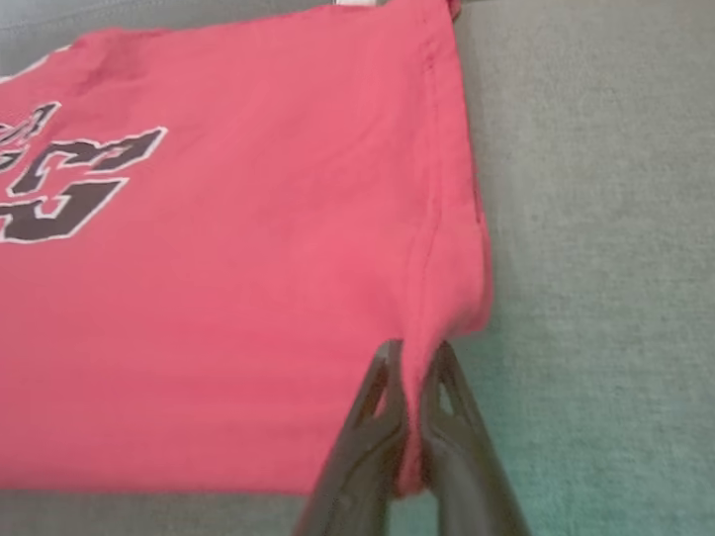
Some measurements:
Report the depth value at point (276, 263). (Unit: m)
0.192

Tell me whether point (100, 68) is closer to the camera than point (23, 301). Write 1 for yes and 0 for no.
0

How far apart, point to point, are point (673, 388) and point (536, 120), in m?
0.138

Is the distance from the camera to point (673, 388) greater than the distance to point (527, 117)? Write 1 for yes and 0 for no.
0

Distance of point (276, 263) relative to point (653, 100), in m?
0.187

